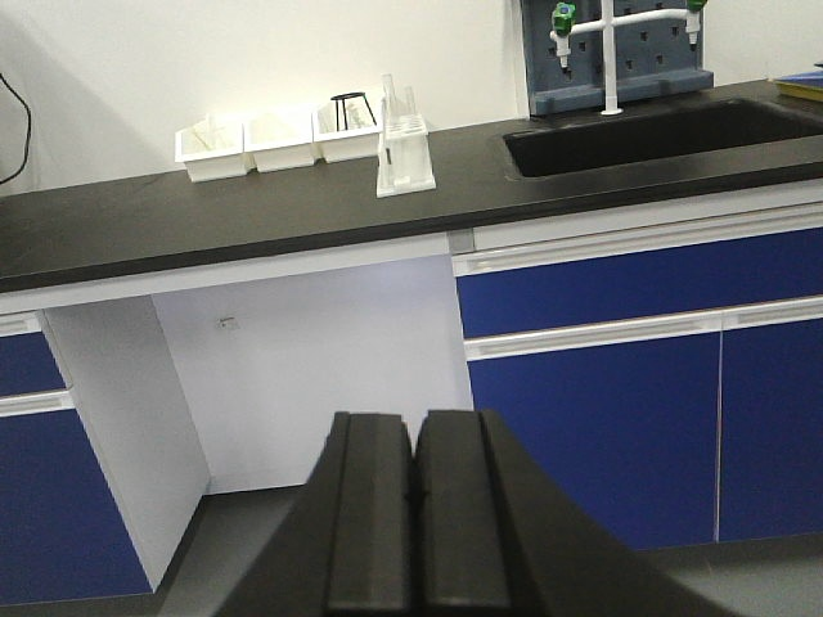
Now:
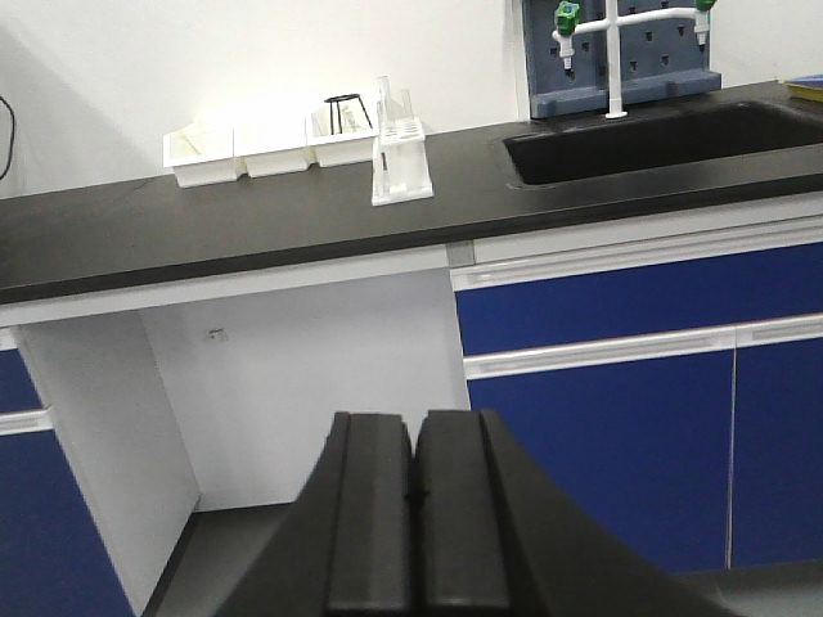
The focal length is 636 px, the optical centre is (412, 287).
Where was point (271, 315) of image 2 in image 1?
[280, 304]
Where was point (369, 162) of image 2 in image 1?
[374, 157]
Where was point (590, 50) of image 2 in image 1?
[587, 50]
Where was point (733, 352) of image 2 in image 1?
[720, 335]
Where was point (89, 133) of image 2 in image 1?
[103, 129]
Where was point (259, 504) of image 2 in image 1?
[267, 488]
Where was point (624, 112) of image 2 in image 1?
[619, 109]
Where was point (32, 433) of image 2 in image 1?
[56, 413]
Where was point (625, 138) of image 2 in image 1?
[620, 133]
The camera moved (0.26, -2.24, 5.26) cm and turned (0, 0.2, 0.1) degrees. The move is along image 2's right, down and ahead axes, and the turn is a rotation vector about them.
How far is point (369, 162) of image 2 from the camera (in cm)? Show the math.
Match in image 1: (374, 157)
Lens distortion: small
With the camera's turn undone = (374, 157) rotated by (0, -0.2, -0.1) degrees = (372, 157)
Shift in y = 157 - 162 = -5 px, too small to triangulate
Estimated depth: about 134.4 cm
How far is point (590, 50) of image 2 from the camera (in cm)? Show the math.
Match in image 1: (587, 50)
Lens distortion: small
With the camera's turn undone = (587, 50) rotated by (0, -0.2, -0.1) degrees = (584, 50)
Shift in x = 584 - 590 = -6 px, too small to triangulate
Estimated depth: about 143.8 cm
